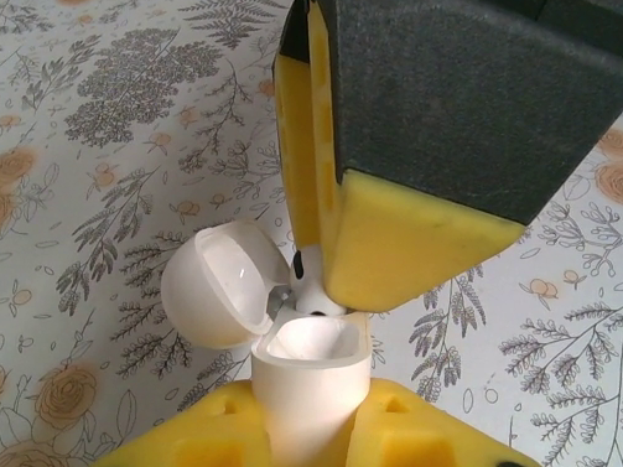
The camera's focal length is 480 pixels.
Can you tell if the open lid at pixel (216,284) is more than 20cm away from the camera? No.
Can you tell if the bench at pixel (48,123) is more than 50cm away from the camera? No.
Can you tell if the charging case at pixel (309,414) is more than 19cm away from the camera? No.
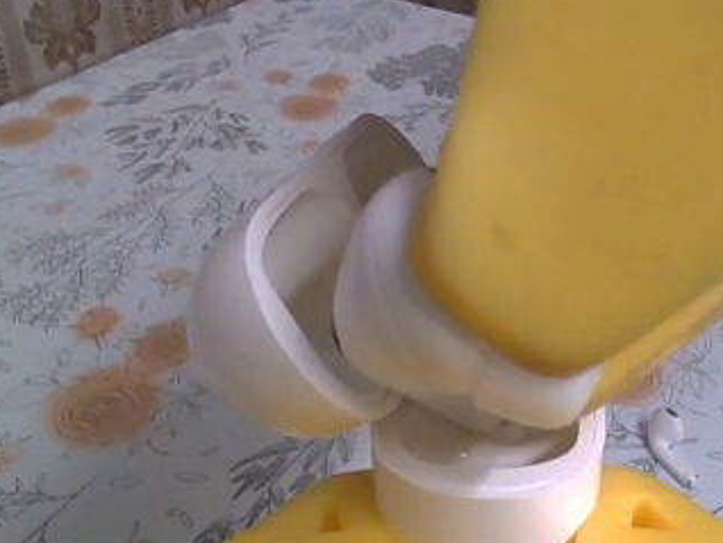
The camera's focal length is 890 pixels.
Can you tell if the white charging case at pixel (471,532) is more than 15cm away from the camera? No.
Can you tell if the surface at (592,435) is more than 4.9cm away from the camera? Yes.
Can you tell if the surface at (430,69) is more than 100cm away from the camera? No.
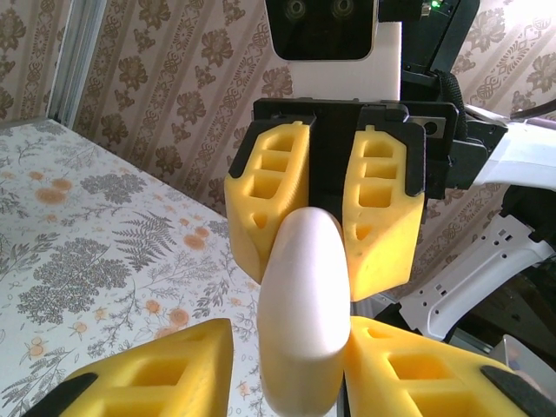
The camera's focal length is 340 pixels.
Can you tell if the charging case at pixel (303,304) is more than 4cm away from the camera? Yes.
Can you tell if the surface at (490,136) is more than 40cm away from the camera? No.
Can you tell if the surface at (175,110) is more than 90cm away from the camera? No.
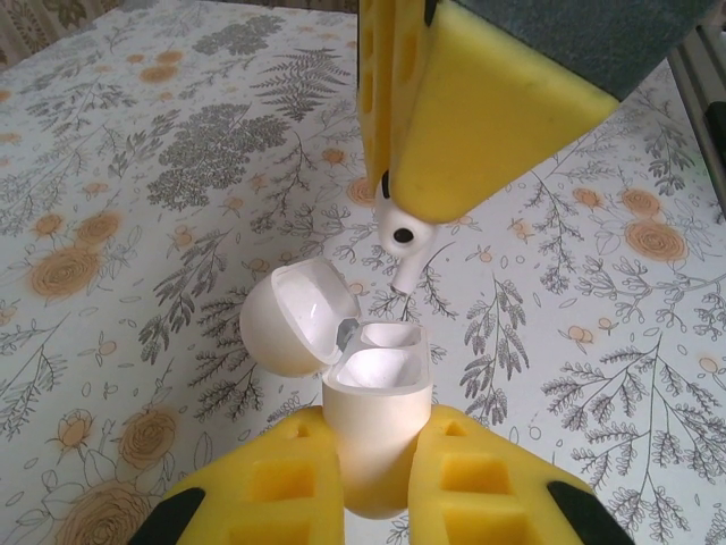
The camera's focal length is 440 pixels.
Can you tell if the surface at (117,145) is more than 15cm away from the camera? Yes.
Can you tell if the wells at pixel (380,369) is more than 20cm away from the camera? No.
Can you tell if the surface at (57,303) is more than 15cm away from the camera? Yes.
